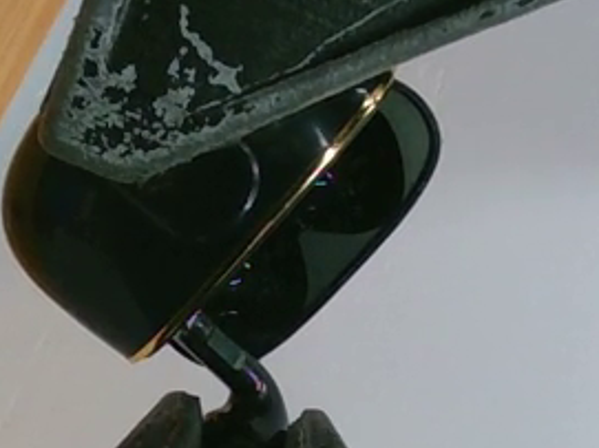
Of the two, the surface at (566, 435) and the surface at (211, 89), which one is farther back?
The surface at (566, 435).

Camera-to-surface at (571, 358) range (inches)?
Around 23.2 in.

Who's closer to the camera, the surface at (434, 310) or the surface at (135, 270)?
The surface at (135, 270).

Is the surface at (188, 226) at less than 2.2 in from the camera?
No.

How much distance separates the camera from the surface at (60, 259) (inches)?
Around 4.8 in.

What distance separates the surface at (434, 310) from the surface at (211, 89) (inches)?
Around 20.0 in.

